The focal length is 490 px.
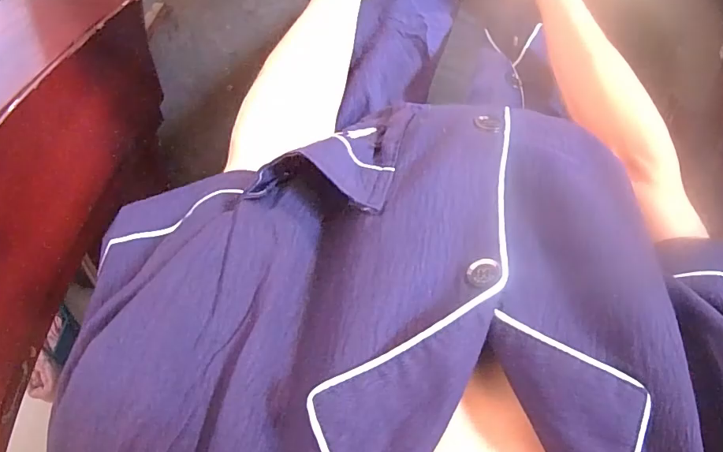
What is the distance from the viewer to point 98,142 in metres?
1.077

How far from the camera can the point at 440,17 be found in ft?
1.489

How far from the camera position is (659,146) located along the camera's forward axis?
0.319 metres

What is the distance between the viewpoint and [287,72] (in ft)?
1.275

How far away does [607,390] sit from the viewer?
175 mm

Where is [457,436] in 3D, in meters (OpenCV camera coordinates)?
(0.038, 0.094, 0.196)

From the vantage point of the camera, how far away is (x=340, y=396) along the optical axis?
0.189 m

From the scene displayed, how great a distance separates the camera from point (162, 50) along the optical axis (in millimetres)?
1373

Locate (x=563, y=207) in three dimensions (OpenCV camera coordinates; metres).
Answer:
(0.106, -0.007, 0.240)

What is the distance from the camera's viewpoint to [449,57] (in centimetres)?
40.6

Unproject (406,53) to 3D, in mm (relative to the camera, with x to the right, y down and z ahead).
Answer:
(40, -160, 429)

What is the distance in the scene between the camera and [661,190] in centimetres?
30.2
